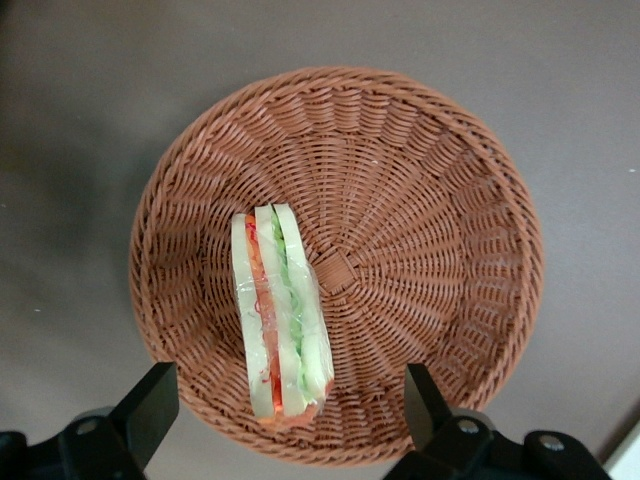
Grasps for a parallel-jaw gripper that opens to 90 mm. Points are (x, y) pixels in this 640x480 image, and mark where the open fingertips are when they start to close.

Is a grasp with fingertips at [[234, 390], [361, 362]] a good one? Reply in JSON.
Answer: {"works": true}

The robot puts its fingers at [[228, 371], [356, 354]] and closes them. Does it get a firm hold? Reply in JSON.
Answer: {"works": true}

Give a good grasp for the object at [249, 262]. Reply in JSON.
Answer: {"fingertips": [[230, 366], [351, 350]]}

